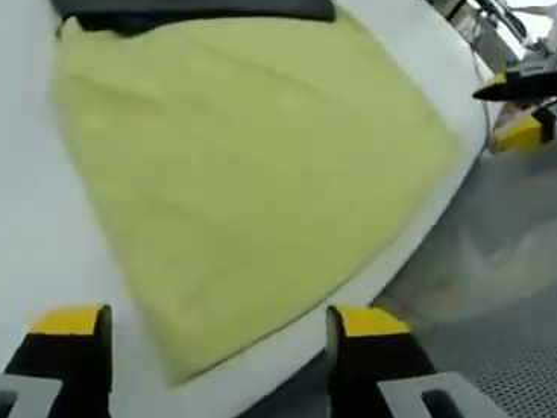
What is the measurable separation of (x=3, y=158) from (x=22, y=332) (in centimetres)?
9.3

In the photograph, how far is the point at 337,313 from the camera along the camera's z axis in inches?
4.08

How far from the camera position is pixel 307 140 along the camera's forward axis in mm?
220

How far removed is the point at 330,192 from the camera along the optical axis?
209mm

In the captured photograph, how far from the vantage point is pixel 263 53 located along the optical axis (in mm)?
245

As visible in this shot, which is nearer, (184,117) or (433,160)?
(184,117)

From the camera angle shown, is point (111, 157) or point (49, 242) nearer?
point (49, 242)

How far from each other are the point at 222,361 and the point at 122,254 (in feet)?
0.227

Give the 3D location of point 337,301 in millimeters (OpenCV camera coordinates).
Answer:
(35, 53, 179)

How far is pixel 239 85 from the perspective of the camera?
8.50 inches

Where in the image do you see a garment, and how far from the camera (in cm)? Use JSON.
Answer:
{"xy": [240, 154], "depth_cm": 19.0}

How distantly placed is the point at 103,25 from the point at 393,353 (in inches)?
10.26

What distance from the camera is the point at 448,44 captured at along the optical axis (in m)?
0.533

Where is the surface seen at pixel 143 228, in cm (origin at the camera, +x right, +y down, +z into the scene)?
(-6.5, 1.1, 14.7)

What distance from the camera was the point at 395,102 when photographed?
0.989 feet

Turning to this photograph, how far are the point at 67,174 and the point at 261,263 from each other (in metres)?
0.112

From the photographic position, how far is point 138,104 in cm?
17.3

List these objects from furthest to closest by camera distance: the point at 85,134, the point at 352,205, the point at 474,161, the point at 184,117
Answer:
1. the point at 474,161
2. the point at 352,205
3. the point at 184,117
4. the point at 85,134
